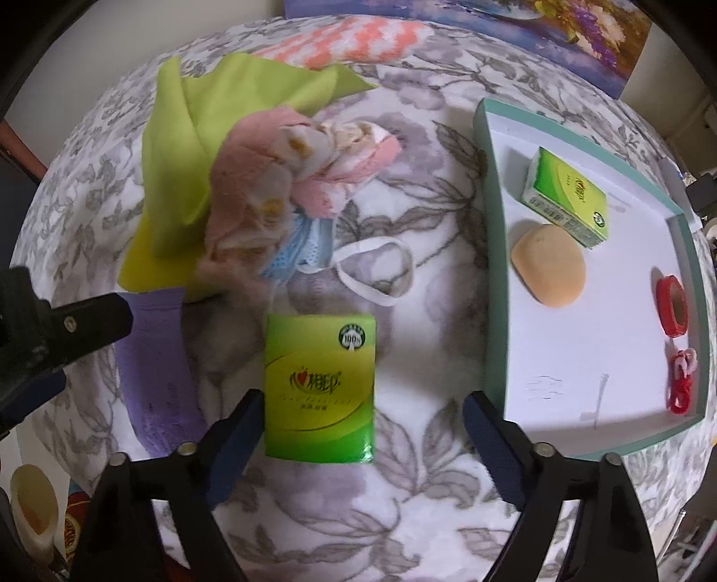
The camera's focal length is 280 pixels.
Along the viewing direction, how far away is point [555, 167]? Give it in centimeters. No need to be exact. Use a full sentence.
Point [555, 167] sits 13 cm from the camera.
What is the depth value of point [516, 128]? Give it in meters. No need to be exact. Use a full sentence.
In camera coordinates, point [516, 128] has a depth of 0.15 m.
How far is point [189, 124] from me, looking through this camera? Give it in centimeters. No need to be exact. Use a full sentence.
Point [189, 124] lies at roughly 8 cm from the camera.
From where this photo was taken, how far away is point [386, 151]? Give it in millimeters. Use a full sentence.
Point [386, 151] has a depth from the camera of 104 mm.
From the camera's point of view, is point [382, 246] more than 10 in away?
No
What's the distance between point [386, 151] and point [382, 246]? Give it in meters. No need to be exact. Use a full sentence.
Taking depth into account, point [386, 151] and point [382, 246] are 0.05 m apart.
